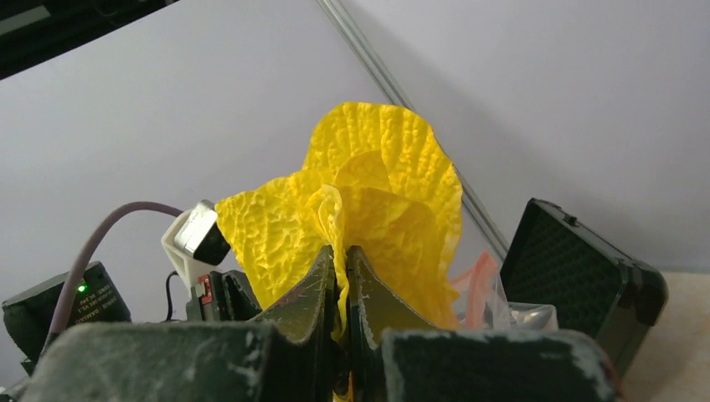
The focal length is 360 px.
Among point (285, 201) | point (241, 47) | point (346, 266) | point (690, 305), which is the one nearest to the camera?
point (346, 266)

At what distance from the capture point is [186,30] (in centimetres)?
75.4

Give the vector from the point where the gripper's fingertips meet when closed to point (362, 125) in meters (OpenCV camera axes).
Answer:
(0.008, -0.057, 0.021)

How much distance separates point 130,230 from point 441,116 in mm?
681

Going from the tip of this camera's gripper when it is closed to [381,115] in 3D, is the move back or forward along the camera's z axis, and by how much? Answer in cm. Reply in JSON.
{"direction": "forward", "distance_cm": 2.0}

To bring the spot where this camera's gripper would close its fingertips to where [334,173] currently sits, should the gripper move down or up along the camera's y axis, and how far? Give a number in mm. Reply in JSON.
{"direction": "up", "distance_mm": 34}

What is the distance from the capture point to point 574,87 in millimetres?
534

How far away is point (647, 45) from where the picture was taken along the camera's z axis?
1.423ft

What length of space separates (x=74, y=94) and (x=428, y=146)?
2.598 ft

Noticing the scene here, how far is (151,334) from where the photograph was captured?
3.3cm

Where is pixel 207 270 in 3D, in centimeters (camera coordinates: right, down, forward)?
(-11.1, 5.0, 27.0)

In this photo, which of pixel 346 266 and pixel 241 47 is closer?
pixel 346 266

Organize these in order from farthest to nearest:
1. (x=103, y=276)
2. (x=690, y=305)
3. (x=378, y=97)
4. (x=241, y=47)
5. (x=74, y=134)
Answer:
(x=378, y=97), (x=241, y=47), (x=74, y=134), (x=690, y=305), (x=103, y=276)

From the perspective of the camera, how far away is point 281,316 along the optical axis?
0.08m

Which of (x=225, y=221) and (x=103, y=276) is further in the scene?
(x=103, y=276)

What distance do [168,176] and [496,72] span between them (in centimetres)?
64.5

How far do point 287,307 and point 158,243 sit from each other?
0.71 meters

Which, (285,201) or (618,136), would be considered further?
(618,136)

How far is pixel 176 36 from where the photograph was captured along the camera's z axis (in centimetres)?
74.7

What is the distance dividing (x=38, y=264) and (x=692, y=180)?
1.04m

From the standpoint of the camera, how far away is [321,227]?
5.64 inches

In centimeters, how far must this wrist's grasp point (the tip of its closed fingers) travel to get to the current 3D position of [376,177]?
3.5

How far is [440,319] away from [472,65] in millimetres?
621

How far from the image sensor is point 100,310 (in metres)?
0.24

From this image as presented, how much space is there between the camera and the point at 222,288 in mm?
249

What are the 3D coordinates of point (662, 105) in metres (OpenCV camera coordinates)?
(0.395, -0.125, 0.460)

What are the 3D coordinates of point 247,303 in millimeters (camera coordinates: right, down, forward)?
(-75, 70, 252)
